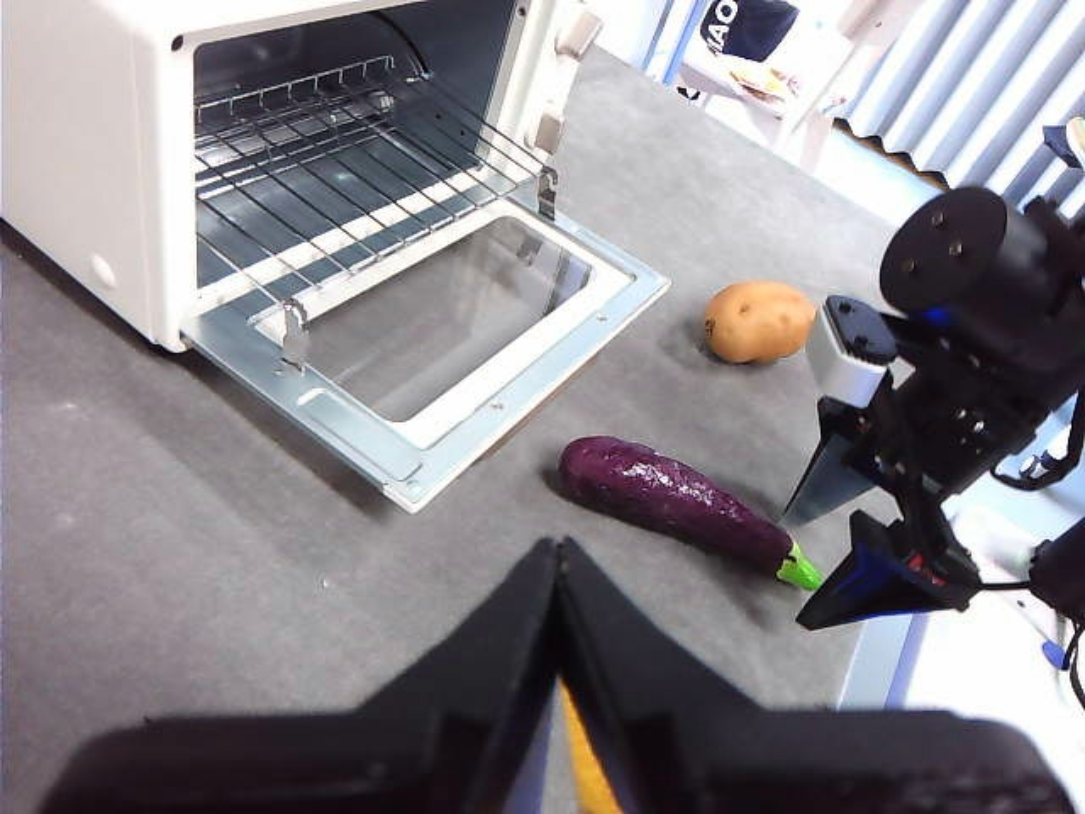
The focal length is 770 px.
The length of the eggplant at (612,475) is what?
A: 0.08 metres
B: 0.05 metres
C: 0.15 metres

C: 0.15 metres

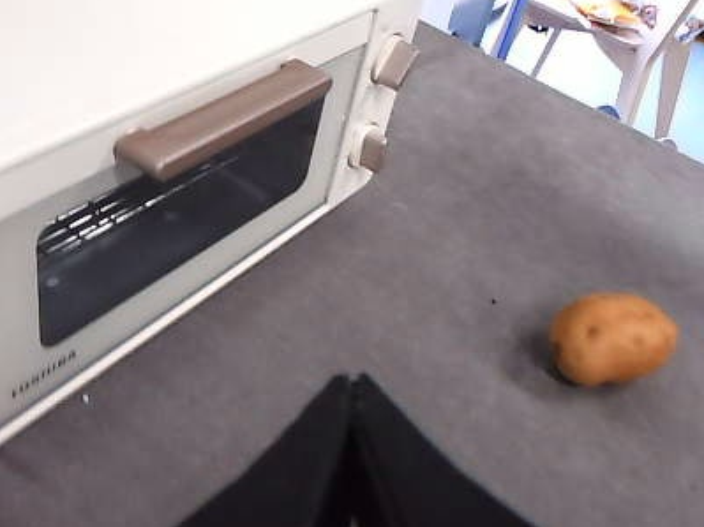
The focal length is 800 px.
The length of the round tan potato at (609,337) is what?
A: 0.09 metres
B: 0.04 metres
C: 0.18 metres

A: 0.09 metres

